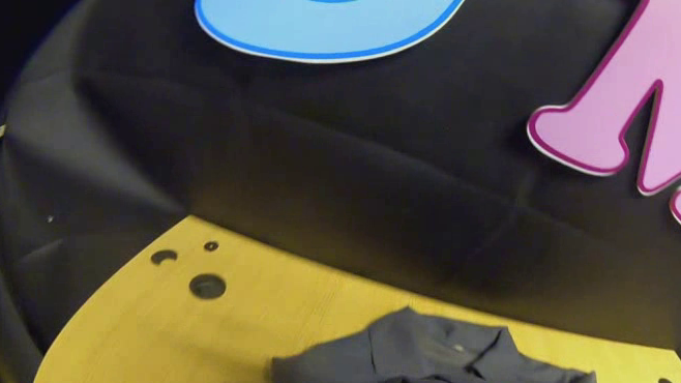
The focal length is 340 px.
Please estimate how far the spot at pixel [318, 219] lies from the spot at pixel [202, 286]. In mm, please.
217
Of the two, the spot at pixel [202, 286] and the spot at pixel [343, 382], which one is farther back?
spot at pixel [202, 286]
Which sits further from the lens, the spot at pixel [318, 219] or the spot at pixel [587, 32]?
spot at pixel [318, 219]
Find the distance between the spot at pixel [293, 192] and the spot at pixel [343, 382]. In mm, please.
251
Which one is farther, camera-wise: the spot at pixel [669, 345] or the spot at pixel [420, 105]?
spot at pixel [669, 345]
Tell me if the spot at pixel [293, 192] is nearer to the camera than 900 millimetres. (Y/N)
Y.
